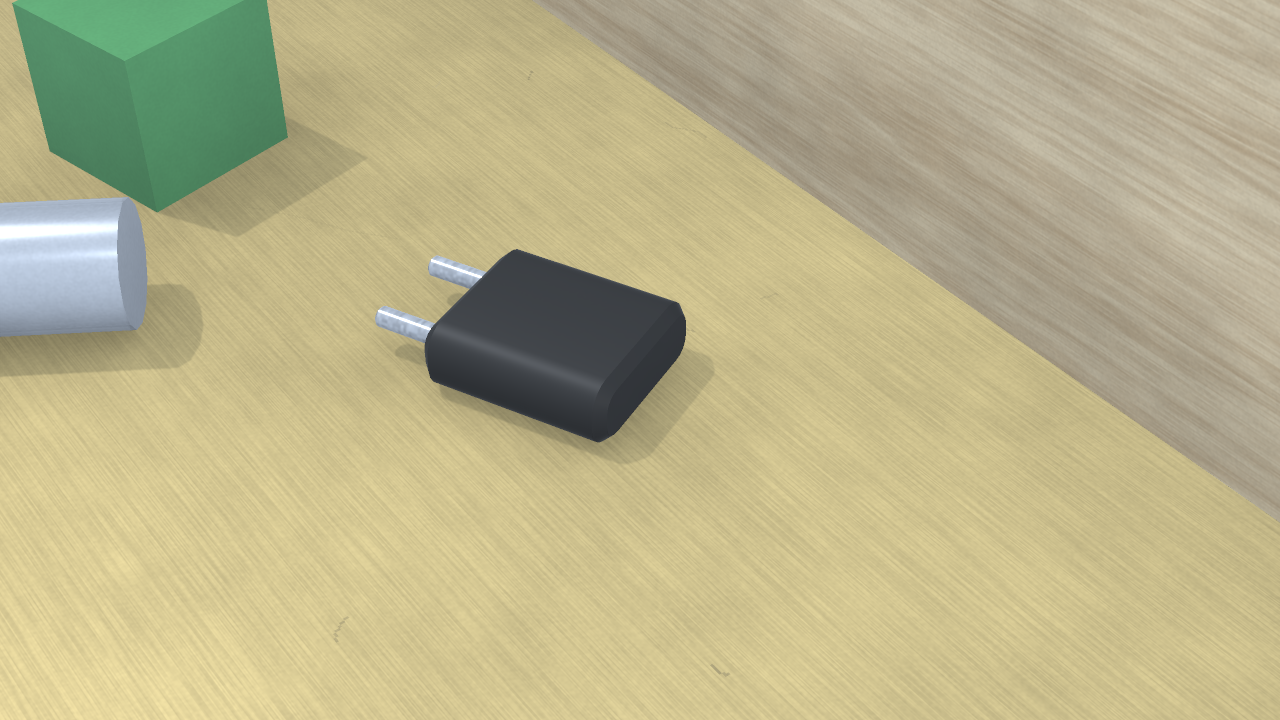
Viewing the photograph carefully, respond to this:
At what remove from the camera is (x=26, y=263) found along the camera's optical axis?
0.36 m

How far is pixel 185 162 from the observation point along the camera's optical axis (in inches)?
16.34

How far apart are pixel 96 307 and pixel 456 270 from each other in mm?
72

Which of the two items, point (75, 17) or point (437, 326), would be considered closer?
point (437, 326)

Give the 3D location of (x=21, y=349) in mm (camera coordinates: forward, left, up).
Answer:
(379, 126, 2)

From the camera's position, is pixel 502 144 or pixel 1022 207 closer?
pixel 1022 207

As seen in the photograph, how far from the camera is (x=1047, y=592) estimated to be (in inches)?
12.81

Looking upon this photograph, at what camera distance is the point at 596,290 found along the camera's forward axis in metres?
0.37

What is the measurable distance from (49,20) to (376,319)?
0.341ft

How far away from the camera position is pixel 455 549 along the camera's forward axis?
33.5 cm

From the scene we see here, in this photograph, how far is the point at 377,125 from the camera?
1.447 ft

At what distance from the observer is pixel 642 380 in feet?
1.18

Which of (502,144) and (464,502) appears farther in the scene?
(502,144)

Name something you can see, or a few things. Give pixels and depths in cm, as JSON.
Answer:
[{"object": "cube", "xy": [154, 89], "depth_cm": 39.9}]

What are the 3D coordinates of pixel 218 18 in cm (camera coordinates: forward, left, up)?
(40.5, 9.2, 7.4)

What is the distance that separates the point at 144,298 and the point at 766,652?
0.16 meters

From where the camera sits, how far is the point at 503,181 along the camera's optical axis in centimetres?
42.3

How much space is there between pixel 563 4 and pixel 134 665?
0.27 meters
